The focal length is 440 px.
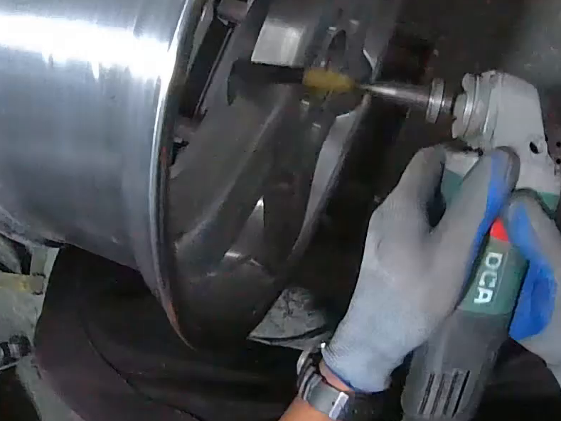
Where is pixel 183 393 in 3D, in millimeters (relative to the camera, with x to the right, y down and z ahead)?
(-85, 146, 330)

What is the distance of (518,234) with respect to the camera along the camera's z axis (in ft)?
0.700

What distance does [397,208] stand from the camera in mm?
268

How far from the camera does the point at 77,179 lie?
244 mm

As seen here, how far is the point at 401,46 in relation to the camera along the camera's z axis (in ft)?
1.946

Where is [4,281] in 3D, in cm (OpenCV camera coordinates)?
(-70.3, 16.1, 91.9)

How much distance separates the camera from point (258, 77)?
290 mm

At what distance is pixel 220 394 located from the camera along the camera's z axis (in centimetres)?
33.4

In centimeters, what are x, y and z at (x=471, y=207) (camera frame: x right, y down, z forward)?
(10.3, -0.2, 22.1)

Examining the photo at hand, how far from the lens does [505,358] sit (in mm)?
348

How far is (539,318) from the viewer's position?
24.7cm

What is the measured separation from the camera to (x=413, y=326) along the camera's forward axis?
0.239 metres
